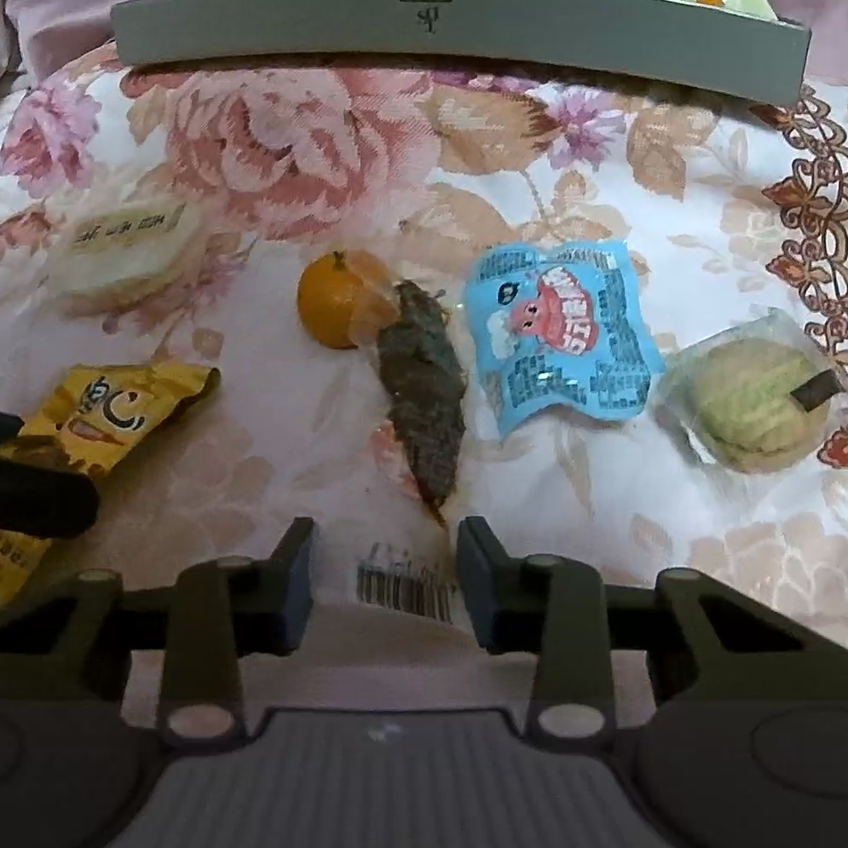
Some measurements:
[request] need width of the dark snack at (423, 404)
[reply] Somewhere near 24 mm.
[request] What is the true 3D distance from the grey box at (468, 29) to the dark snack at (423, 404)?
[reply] 166 mm or so.
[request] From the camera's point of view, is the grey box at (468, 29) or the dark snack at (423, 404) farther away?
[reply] The grey box is more distant.
